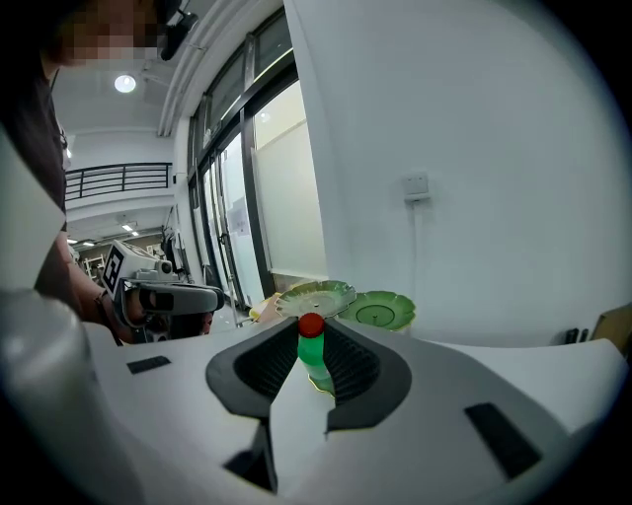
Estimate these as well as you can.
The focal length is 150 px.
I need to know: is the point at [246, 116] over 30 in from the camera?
yes
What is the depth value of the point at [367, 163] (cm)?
about 49.1 cm
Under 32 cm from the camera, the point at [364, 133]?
no
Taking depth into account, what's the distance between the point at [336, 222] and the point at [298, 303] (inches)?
about 15.3 in
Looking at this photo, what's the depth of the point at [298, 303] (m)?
about 0.305 m
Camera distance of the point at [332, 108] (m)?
about 0.503 m
